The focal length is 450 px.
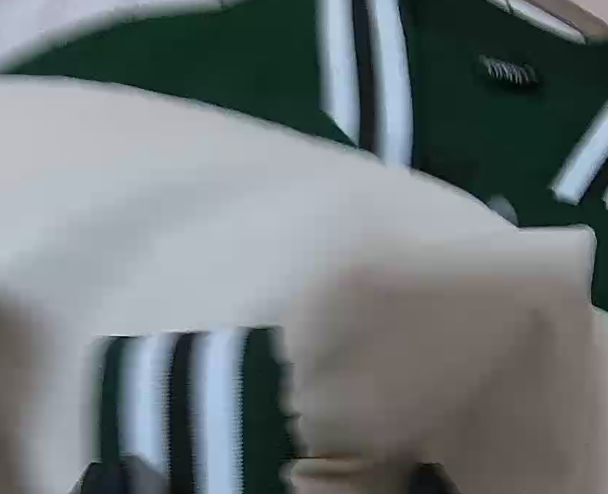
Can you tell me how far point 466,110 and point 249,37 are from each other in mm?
98

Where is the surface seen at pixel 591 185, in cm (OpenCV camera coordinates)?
(12.0, -3.3, 15.7)

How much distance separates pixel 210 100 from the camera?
0.566 feet

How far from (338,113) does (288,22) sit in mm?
59

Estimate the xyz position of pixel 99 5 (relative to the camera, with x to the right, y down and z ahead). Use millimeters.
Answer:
(-113, -150, 213)

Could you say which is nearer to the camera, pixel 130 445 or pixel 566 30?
pixel 130 445

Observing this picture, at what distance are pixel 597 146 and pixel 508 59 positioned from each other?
0.056 metres

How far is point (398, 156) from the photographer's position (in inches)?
6.39

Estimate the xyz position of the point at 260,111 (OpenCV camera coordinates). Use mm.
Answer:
(-16, -55, 170)

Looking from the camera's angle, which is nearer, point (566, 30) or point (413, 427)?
point (413, 427)

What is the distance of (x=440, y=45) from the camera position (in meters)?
0.183

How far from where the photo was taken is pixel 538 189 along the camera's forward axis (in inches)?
6.20

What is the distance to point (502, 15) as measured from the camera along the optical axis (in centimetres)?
19.1

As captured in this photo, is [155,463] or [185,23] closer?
[155,463]

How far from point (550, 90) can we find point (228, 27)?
0.149 m

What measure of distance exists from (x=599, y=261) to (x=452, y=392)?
9.0cm

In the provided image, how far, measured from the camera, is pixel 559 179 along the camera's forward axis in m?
0.159

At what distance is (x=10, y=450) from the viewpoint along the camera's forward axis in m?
0.113

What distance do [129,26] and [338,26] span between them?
0.105 metres

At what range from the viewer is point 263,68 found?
0.178 m

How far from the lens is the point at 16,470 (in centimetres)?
11.0
